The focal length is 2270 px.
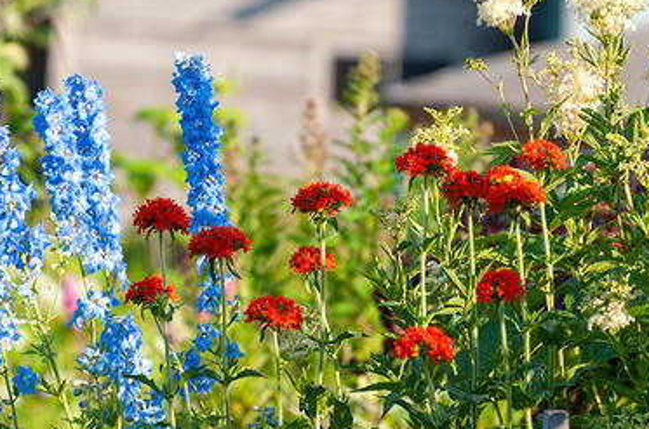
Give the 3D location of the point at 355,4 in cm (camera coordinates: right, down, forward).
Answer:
(35, -235, 2534)

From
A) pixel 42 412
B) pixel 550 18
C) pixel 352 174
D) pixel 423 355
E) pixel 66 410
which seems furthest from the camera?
pixel 550 18

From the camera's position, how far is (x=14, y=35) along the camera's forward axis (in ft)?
36.1

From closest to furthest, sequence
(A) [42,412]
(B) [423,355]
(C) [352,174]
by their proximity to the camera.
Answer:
(B) [423,355]
(C) [352,174]
(A) [42,412]

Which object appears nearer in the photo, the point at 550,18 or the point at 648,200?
the point at 648,200

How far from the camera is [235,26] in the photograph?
25550mm

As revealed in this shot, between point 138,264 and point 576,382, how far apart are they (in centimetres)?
1170

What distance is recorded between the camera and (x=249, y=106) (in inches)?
1005

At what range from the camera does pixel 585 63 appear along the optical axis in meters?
5.55

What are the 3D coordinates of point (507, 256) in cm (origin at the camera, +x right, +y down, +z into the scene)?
(45, 10, 557)

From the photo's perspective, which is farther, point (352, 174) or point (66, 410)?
point (352, 174)

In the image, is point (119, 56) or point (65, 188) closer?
point (65, 188)

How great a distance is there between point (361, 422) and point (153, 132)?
17.4 metres

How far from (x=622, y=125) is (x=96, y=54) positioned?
2044cm

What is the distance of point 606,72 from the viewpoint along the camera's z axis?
521 centimetres

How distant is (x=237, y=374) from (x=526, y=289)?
76 cm

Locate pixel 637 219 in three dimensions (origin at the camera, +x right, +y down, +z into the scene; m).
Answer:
(0.68, 0.01, 4.93)

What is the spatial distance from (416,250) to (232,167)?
481cm

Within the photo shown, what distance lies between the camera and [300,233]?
10247mm

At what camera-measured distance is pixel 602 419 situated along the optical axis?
462cm

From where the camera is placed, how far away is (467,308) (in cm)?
504

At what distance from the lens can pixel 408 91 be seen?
12246mm

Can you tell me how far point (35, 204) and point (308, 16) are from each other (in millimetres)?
8807
